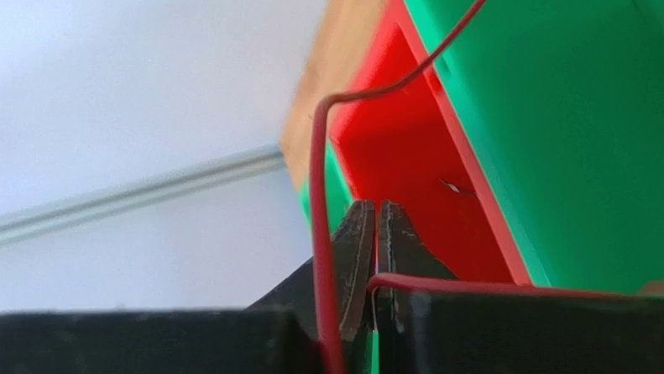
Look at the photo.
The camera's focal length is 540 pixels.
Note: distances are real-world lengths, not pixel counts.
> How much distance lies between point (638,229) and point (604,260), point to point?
Approximately 1.4 centimetres.
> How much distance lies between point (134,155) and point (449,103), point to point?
Approximately 58.2 centimetres.
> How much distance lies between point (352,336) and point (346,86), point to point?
Approximately 41.3 centimetres.
